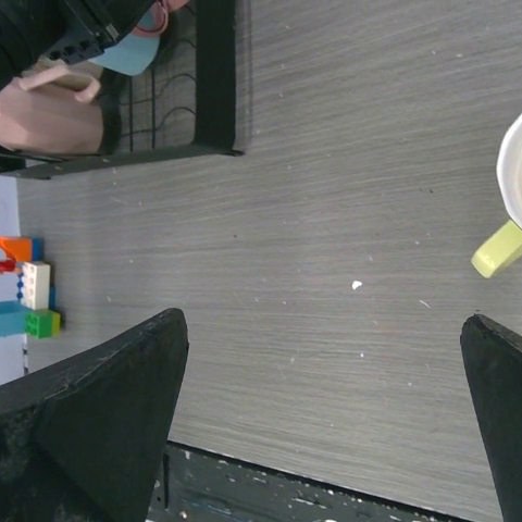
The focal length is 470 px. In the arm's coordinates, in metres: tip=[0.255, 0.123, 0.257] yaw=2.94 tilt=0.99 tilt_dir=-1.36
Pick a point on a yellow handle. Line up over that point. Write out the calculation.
Yellow handle: at (509, 244)
Spot straight below the gripper: (496, 289)
Offset right in the picture ≈ 0.029 m
Offset up in the picture ≈ 0.029 m
Picture right, in the arm's axes = (cos(yaw), sin(yaw)) = (cos(2.94), sin(2.94)) = (-0.980, 0.200)
Picture up, in the arm's axes = (-sin(yaw), cos(yaw)) = (-0.200, -0.980)
Move = offset right × picture right + offset up × picture up = 0.029 × (-0.980, 0.200) + 0.029 × (-0.200, -0.980) = (-0.034, -0.023) m
Target = tip + move = (0.255, 0.123) + (-0.034, -0.023) = (0.221, 0.100) m
Length of the move = √((-0.034)² + (-0.023)²) = 0.041 m
Lined up already (within 0.02 m)? 0.041 ≥ 0.02, so no
